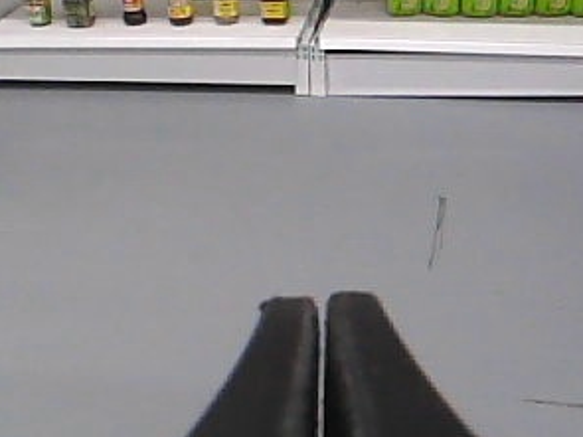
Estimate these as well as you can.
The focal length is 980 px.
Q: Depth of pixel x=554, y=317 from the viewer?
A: 1697 mm
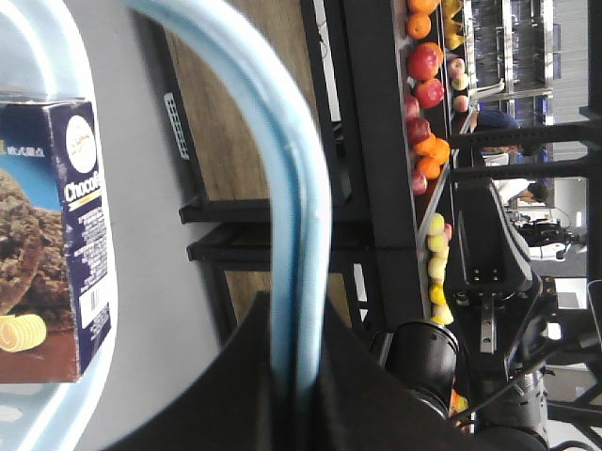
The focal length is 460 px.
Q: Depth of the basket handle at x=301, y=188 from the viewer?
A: 84 mm
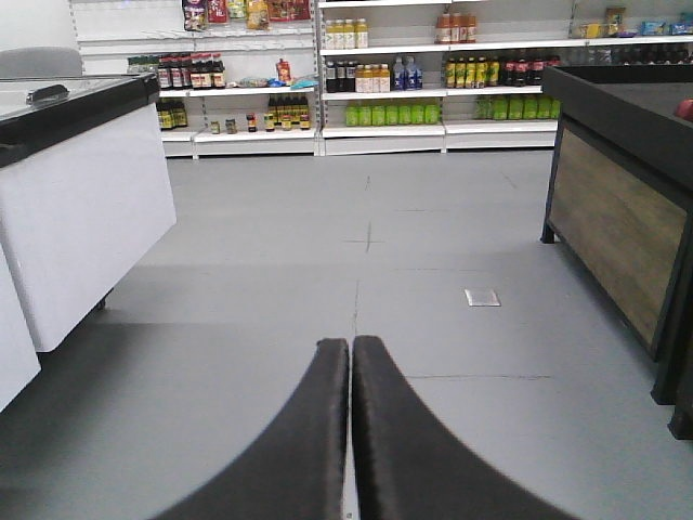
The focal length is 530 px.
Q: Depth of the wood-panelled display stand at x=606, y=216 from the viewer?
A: 1769 mm
